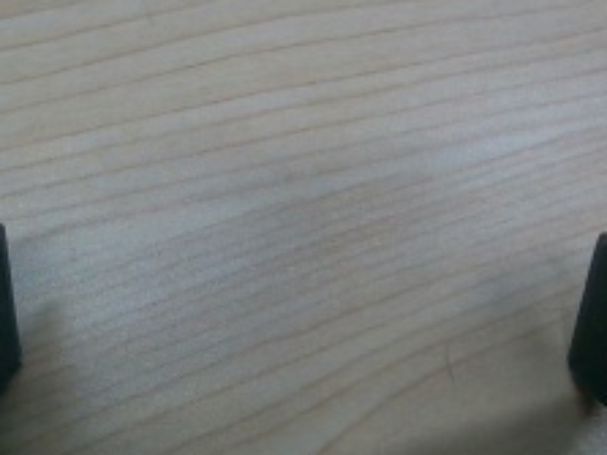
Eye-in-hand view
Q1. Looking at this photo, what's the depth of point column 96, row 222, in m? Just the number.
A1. 0.11

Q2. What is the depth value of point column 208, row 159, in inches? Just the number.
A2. 5

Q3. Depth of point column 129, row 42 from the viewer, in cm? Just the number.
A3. 13

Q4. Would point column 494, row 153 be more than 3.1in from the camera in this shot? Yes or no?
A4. yes

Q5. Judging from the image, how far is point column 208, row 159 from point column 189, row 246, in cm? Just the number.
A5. 2

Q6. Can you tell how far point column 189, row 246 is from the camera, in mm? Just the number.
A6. 108

